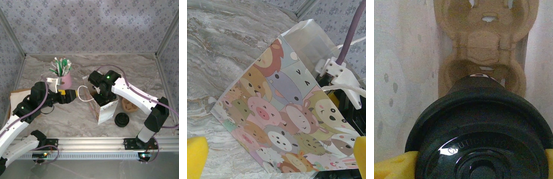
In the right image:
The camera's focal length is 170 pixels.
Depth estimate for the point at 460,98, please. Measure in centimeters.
Roughly 8.3 cm
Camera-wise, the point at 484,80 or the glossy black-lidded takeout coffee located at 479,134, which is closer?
The glossy black-lidded takeout coffee located at 479,134
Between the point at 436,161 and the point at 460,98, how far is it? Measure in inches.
Roughly 1.2 in
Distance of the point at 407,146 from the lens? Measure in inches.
Roughly 3.6 in
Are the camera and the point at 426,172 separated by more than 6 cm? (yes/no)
Yes
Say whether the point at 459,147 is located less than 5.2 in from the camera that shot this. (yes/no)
Yes
